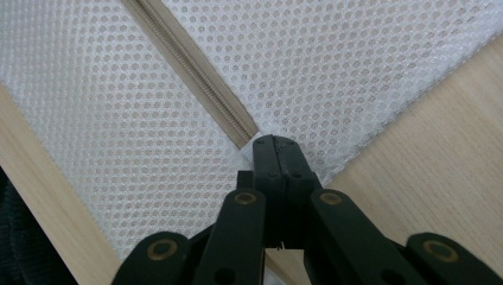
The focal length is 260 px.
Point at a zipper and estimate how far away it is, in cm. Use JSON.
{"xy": [196, 65], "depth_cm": 11.6}
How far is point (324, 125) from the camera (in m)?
0.10
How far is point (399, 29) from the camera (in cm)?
9.1
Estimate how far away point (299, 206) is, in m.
0.07
